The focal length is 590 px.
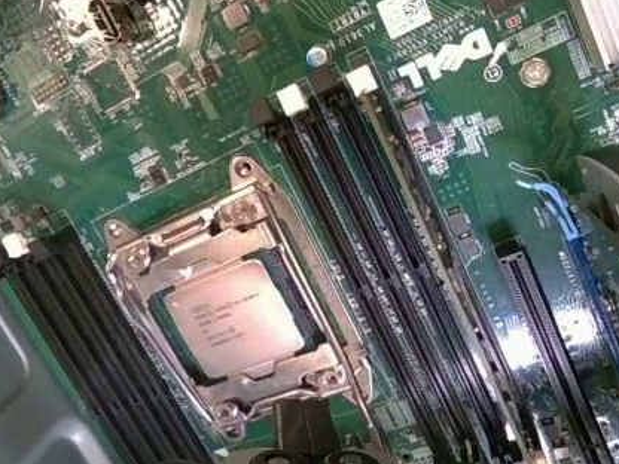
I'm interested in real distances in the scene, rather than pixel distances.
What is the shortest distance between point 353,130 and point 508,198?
5.3 centimetres

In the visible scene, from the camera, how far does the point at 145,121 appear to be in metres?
0.20

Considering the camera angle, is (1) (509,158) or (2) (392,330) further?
(2) (392,330)

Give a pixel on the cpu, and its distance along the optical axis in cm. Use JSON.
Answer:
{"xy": [237, 317], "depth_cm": 20.9}

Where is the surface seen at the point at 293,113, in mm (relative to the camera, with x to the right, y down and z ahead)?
(-5, -34, 171)

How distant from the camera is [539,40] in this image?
0.567 feet

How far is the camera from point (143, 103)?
19.6 centimetres

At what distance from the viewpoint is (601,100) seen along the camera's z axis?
0.18 meters

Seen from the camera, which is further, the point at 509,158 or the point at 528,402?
the point at 528,402

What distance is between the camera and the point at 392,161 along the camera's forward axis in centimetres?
18.4

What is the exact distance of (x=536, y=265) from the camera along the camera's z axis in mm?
196

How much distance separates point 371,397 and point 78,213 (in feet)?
0.42

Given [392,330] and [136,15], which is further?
[392,330]

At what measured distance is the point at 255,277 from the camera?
7.97 inches

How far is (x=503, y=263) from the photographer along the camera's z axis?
0.613 ft

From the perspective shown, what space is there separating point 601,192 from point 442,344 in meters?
0.08

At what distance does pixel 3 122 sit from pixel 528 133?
0.591 feet

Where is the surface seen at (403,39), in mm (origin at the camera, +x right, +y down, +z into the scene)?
(28, -57, 178)
